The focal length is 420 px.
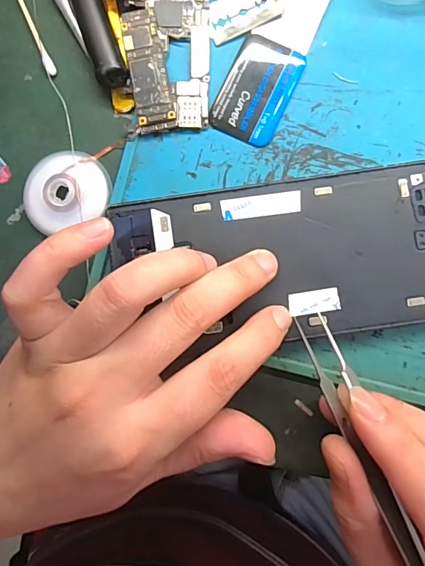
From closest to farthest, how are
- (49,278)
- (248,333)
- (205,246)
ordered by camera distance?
1. (49,278)
2. (248,333)
3. (205,246)

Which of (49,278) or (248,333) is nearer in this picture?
(49,278)

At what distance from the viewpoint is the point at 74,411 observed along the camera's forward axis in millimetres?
163

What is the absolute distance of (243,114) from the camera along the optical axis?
0.205 metres

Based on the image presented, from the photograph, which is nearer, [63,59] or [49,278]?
[49,278]

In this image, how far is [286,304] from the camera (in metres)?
0.207

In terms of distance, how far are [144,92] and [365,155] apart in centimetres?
11.8

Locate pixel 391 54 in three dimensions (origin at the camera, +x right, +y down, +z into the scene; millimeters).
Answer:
(94, -120, 203)

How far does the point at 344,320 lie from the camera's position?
0.676 ft

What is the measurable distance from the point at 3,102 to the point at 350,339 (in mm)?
217

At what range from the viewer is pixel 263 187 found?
7.98 inches

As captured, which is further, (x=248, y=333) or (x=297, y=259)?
(x=297, y=259)

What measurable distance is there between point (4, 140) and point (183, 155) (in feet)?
0.318

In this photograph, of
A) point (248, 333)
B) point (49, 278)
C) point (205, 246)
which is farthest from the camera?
point (205, 246)

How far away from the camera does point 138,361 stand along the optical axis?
16.4 cm

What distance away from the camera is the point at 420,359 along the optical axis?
8.50 inches

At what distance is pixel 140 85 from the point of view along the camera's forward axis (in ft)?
0.653

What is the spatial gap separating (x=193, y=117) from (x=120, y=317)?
0.361 feet

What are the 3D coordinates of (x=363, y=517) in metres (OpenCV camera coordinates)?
(0.056, 0.083, 0.176)

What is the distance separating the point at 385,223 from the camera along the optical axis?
20.3cm

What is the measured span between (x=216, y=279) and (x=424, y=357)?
11.3cm

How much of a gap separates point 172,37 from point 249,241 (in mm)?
114

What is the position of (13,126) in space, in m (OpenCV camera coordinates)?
(-0.106, -0.084, 0.213)
